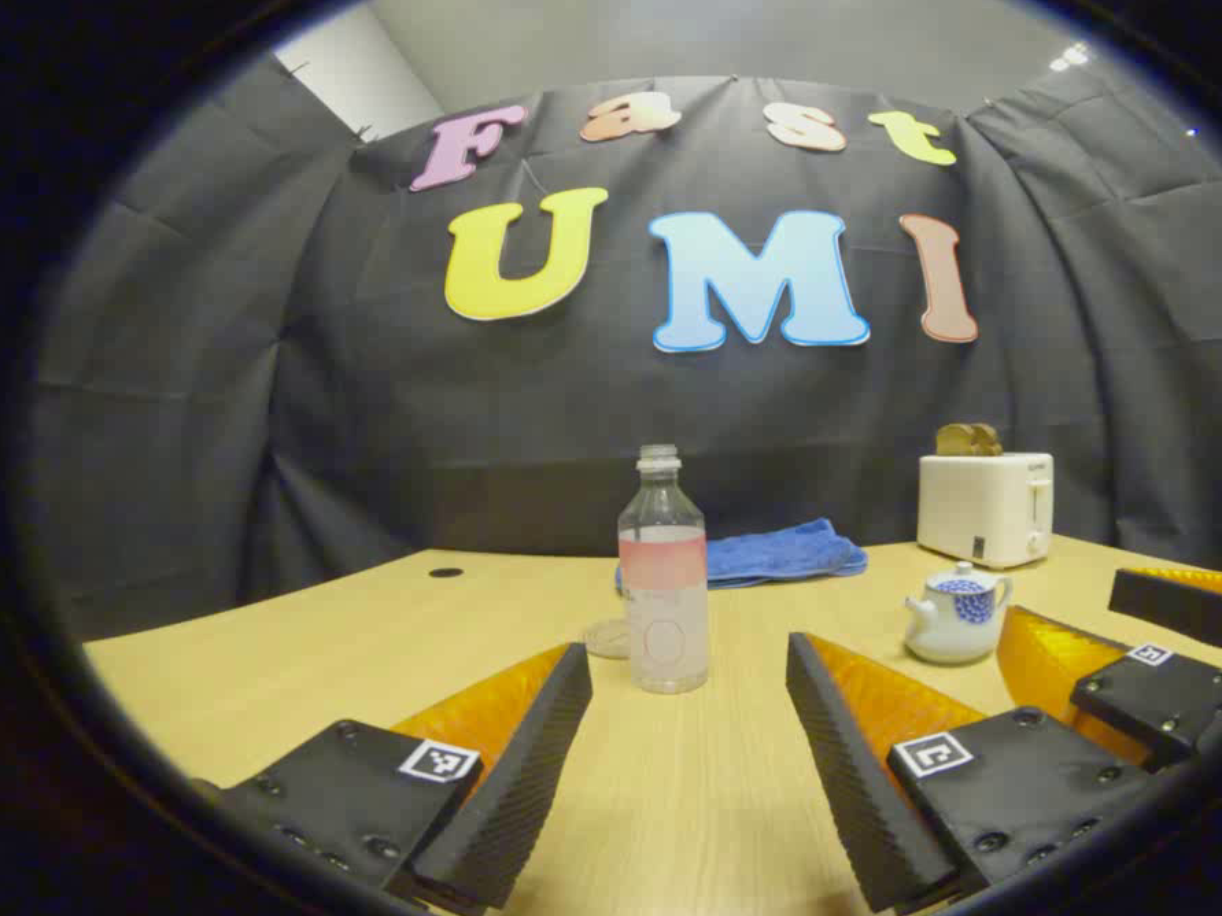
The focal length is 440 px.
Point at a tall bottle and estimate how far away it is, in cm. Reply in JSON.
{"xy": [659, 520], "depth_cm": 30.2}
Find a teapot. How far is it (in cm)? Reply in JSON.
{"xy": [957, 613], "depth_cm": 27.0}
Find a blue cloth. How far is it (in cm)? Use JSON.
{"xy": [805, 551], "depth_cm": 61.7}
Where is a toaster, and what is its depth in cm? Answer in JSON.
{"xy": [982, 492], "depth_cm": 49.5}
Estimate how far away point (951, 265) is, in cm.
70.8
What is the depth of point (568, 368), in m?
0.742
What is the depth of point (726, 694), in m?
0.290
